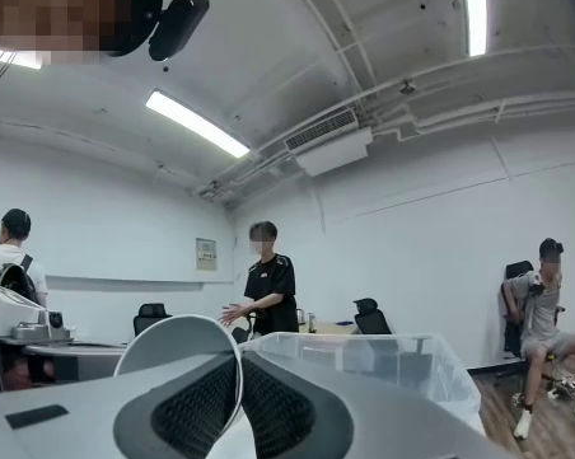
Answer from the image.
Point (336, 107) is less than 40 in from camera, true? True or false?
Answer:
False.
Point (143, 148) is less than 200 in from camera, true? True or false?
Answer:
True.
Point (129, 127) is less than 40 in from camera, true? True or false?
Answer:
False.
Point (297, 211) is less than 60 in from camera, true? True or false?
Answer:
False.
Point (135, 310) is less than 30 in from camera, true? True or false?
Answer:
False.
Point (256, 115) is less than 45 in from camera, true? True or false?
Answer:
False.
